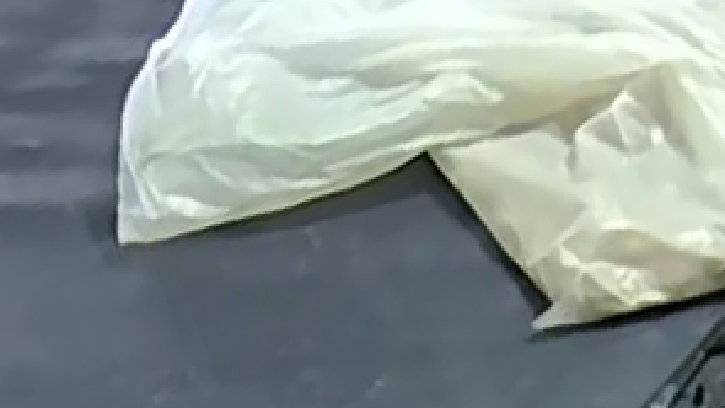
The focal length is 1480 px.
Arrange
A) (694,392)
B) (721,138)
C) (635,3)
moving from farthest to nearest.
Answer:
(635,3) → (721,138) → (694,392)

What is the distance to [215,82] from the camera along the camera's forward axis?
0.54 metres

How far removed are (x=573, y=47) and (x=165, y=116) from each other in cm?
15.6

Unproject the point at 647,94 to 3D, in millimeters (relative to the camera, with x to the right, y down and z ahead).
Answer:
(111, -43, 572)

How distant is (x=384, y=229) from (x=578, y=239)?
0.258 ft

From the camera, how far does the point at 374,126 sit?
1.795 feet

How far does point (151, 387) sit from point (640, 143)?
207 millimetres

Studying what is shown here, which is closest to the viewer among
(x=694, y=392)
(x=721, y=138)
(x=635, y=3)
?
(x=694, y=392)

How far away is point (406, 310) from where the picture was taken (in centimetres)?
49.8

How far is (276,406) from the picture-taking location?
1.476 feet

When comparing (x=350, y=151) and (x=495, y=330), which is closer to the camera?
(x=495, y=330)

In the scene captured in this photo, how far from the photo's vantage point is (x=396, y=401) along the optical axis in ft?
1.49

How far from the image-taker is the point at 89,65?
0.64m

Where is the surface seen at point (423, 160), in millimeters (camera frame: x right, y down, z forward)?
(24, -17, 575)

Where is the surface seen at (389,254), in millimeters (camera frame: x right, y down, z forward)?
(10, 18, 527)

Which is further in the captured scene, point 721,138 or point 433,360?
point 721,138

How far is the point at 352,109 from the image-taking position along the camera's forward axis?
0.55m

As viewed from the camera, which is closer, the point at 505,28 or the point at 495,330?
the point at 495,330

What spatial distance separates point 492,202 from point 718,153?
0.278 ft

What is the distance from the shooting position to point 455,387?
0.46 metres

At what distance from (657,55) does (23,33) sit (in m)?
0.29

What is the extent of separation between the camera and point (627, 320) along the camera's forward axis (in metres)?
0.50

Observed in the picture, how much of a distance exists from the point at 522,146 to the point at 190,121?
0.413 ft
